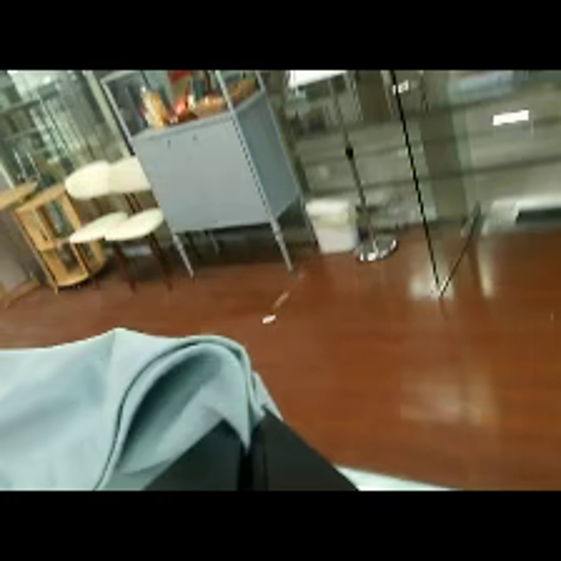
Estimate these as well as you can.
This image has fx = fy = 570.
(1) Judging by depth only, is point <261, 429> nearer to the viewer than point <196, 469>? Answer yes or no.
Solution: no
(2) Estimate, in the real 3D scene, the distance from point <261, 429> to point <196, 469>. I need it in centimeters. Roughly is fine. Reply in plain English.
Solution: Straight-line distance, point <261, 429> to point <196, 469>: 4 centimetres.
(3) Distance of point <274, 429> from the lens in centimeters? Roughly is fine. Reply in plain English.
Solution: Measured from the camera, point <274, 429> is 17 centimetres away.
